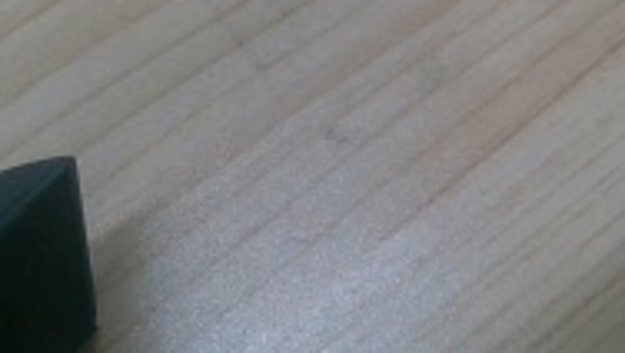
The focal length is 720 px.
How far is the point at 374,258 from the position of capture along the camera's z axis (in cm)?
10.1

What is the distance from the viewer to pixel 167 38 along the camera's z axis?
0.117 m

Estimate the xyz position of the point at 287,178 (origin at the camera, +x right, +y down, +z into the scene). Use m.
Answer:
(-0.003, 0.000, 0.106)

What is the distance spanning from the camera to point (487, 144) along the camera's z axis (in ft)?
0.348

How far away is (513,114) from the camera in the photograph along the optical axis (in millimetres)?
108

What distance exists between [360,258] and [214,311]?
0.069ft

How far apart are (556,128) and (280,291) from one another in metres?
0.047

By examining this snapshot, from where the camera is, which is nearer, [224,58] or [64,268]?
[64,268]

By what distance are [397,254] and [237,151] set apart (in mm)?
28

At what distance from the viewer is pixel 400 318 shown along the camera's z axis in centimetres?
9.7

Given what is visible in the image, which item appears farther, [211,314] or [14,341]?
[211,314]

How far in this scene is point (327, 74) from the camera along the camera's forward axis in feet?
0.369

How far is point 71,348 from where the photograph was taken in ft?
0.300

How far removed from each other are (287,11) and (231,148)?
0.084 ft

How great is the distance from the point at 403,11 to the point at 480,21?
0.012m

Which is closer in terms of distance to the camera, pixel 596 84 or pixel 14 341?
pixel 14 341

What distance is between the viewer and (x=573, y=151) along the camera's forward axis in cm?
10.5

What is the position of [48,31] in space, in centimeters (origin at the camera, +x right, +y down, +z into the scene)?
(-4.3, -2.4, 11.9)

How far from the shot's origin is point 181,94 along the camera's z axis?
0.113 metres

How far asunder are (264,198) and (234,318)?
17 mm

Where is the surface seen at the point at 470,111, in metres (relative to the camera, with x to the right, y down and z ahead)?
(0.024, -0.010, 0.108)
